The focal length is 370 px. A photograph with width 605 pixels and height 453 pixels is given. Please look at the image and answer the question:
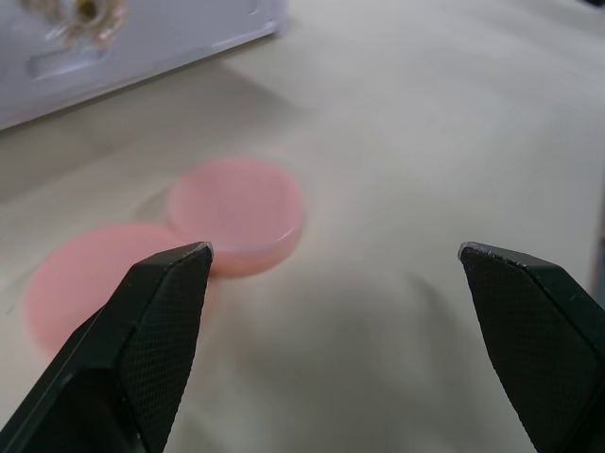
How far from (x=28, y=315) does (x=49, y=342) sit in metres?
0.013

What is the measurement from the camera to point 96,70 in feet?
0.614

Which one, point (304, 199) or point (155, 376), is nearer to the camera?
point (155, 376)

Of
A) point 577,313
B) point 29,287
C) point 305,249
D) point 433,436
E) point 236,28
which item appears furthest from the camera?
point 236,28

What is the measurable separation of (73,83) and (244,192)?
0.106 metres

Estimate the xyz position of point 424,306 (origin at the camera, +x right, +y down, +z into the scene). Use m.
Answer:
(0.047, 0.031, 0.137)

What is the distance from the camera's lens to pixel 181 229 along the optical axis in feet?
0.456

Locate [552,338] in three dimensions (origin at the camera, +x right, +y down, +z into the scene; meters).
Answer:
(0.045, 0.020, 0.065)

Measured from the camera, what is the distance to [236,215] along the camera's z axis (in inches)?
5.82

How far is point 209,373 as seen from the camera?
110mm

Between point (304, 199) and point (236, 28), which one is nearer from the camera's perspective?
point (304, 199)

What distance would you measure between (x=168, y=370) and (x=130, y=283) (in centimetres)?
1.8

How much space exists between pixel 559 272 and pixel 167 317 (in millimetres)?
76

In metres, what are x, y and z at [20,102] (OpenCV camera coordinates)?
(-0.125, -0.054, 0.168)

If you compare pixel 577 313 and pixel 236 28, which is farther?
pixel 236 28

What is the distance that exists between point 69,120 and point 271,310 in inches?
5.95

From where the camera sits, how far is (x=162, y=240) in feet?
0.443

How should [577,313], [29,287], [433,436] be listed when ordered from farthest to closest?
[29,287], [433,436], [577,313]

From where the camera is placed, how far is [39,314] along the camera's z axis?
0.111 m

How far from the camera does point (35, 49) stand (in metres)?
0.161

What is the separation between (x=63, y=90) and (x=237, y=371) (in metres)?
0.159

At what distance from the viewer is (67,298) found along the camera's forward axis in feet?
0.377

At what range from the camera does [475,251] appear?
0.311 ft
